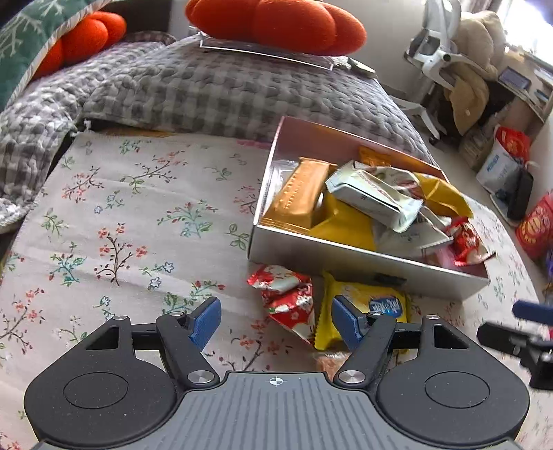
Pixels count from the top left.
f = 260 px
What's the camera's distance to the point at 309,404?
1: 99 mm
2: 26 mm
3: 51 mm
3: 51 mm

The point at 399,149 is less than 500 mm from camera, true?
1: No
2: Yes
2: Yes

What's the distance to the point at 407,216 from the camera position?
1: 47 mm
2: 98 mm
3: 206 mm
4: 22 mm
3: 206 mm

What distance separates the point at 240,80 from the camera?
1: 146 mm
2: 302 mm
2: 302 mm

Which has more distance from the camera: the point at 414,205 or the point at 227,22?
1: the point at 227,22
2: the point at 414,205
1: the point at 227,22

